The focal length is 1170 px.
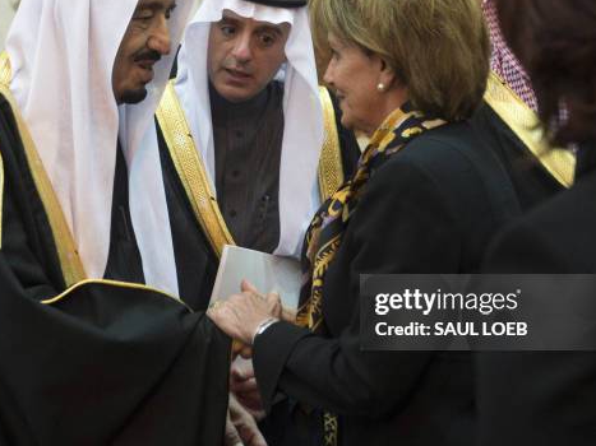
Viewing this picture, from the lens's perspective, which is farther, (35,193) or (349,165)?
(349,165)

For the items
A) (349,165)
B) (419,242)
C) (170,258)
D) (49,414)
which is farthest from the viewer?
(349,165)

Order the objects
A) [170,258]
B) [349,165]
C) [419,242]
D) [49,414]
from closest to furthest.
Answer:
[419,242] < [49,414] < [170,258] < [349,165]

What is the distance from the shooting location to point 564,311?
127cm

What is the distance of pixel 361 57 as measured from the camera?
2.49 meters

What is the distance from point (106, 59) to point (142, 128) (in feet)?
1.07

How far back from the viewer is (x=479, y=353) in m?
1.43

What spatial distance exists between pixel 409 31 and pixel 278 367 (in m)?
0.74

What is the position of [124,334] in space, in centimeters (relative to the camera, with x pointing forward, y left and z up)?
(270, 40, -26)

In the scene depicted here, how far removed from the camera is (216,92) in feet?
13.1

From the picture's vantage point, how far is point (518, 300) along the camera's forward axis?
134cm

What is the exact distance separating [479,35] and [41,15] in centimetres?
117

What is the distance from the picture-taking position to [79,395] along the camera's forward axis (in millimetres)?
2695

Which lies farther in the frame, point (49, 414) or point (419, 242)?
point (49, 414)

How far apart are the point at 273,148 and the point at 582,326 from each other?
2.72 metres

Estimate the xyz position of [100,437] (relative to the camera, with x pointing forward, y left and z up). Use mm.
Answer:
(2728, 461, -501)

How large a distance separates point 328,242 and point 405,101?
1.12 ft

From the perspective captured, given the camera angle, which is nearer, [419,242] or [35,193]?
[419,242]

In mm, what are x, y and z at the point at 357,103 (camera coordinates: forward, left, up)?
(2539, -130, 258)

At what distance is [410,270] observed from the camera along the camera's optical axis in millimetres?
2156

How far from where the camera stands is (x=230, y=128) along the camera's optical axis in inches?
155

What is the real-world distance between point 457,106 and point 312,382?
631 millimetres

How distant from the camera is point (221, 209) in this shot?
12.3 feet
